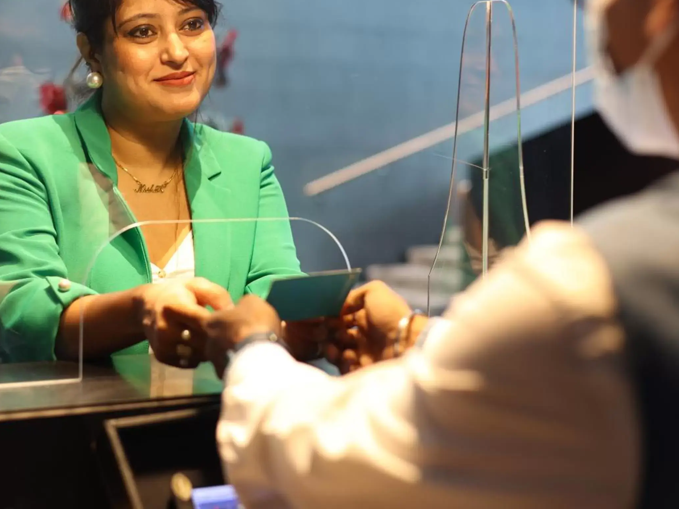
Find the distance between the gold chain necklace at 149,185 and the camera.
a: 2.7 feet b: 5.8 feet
b
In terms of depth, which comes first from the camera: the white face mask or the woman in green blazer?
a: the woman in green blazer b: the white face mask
b
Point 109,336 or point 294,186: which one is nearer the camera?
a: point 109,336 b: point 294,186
a
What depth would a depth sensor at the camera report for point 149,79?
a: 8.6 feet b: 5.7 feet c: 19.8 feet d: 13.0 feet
b
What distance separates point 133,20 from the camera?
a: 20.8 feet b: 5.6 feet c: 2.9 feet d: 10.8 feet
b
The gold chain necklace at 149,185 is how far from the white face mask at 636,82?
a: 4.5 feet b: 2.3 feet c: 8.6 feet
b
